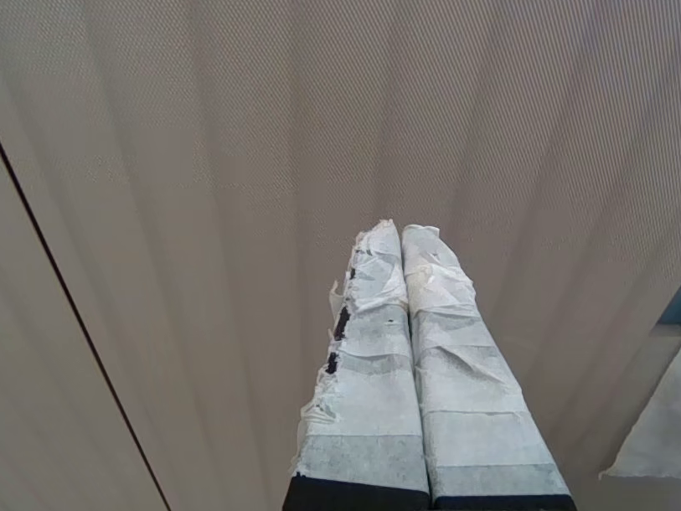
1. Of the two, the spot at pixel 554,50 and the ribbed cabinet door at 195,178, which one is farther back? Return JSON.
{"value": "ribbed cabinet door at 195,178"}
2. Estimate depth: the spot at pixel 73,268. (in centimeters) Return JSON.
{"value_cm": 34.9}
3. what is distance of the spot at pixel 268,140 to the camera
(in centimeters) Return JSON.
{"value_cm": 28.9}
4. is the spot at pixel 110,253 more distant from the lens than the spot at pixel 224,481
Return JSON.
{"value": false}
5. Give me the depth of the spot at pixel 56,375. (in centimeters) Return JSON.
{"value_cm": 42.7}
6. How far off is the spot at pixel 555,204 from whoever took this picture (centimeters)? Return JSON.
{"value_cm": 32.1}
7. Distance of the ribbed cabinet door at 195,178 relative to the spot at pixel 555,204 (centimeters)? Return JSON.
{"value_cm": 20.8}
